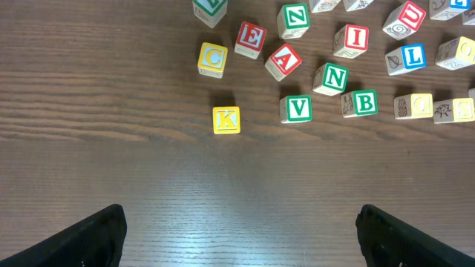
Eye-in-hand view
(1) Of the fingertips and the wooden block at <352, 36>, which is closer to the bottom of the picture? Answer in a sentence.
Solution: The fingertips are nearer the bottom of the picture than the wooden block at <352, 36>.
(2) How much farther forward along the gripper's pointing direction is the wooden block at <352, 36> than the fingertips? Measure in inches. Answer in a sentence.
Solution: In the gripper's forward direction, the gap from the tips to the wooden block at <352, 36> measures 9.7in.
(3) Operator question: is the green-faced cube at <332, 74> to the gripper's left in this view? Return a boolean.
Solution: False
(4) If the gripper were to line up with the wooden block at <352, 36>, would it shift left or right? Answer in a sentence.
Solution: Horizontally, the wooden block at <352, 36> is offset from the gripper to the right.
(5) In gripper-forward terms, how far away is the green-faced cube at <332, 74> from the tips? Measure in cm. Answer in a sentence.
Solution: The axial distance from the jaws to the green-faced cube at <332, 74> is 22.0cm.
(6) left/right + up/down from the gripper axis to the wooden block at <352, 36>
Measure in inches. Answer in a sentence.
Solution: To line the gripper up with the wooden block at <352, 36> in its own frame, it should move 5.5in to the right and 2.0in up.
